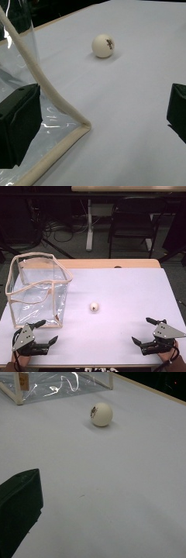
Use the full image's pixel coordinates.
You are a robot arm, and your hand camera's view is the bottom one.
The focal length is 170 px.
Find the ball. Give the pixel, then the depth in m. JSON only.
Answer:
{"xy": [102, 414], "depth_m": 0.277}

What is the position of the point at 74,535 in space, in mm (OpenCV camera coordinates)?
(-17, 63, 152)

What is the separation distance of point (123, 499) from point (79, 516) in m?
0.051

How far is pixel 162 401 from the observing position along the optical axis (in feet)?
1.375

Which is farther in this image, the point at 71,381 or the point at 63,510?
the point at 71,381

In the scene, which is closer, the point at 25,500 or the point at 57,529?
the point at 25,500

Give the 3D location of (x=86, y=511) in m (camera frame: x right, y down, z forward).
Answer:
(-0.006, 0.047, 0.170)

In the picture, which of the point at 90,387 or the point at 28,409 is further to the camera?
the point at 90,387

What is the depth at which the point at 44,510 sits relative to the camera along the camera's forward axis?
17.0cm

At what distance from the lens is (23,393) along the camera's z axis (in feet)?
1.255

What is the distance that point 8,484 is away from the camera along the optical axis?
0.236ft

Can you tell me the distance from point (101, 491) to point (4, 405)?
0.272 meters

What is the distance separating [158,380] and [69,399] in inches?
61.96

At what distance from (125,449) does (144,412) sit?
0.154m

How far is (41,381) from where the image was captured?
462mm

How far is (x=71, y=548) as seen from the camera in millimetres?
143

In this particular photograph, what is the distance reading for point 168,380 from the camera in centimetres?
171.2

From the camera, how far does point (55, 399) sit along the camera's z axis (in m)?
0.377
